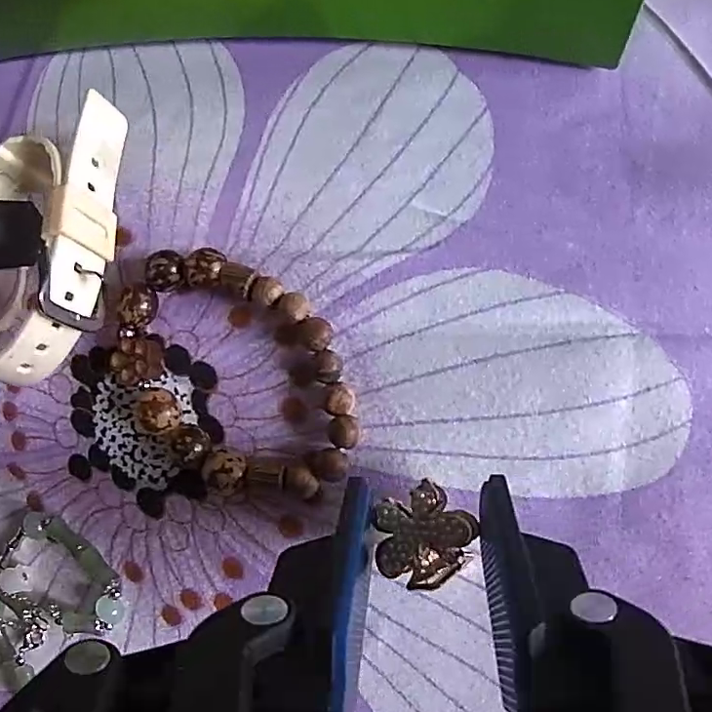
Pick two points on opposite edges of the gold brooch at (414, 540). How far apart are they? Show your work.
Physical size ≈ 2.0 cm
Endpoints: (384, 575), (446, 505)
Size in the image = √((446 - 384)² + (575 - 505)²) = 94 px
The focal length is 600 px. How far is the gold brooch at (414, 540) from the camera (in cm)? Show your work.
Distance = focal length · physical size / size in the image = 600 · 2.0 / 94 = 12.8 cm
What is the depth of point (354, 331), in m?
0.144
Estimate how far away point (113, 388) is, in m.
0.145
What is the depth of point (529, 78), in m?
0.154
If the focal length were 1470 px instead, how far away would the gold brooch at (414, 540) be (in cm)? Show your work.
Distance = focal length · physical size / size in the image = 1470 · 2.0 / 94 = 31.3 cm
